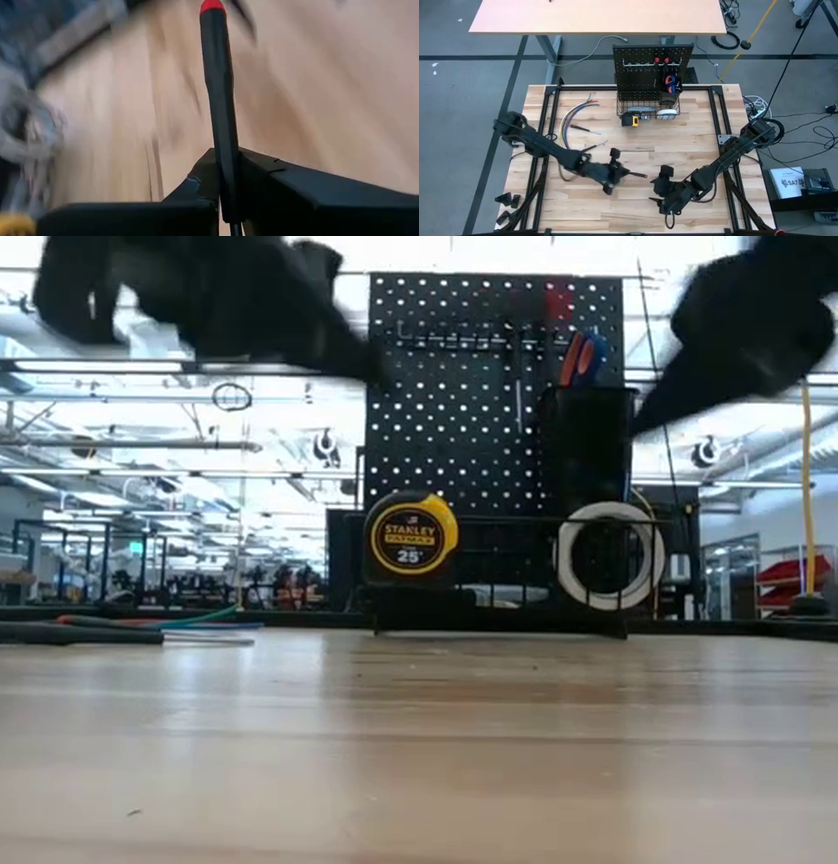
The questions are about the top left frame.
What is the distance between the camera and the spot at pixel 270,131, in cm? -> Looks like 22.6 centimetres.
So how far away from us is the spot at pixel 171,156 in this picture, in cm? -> The camera is 27.2 centimetres from the spot at pixel 171,156.
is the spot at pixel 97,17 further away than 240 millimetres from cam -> yes
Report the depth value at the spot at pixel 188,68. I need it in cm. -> Close to 32.9 centimetres.
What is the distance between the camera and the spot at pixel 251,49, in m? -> 0.287 metres or so.
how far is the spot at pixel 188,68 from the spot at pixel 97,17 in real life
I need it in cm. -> Roughly 34.5 centimetres.
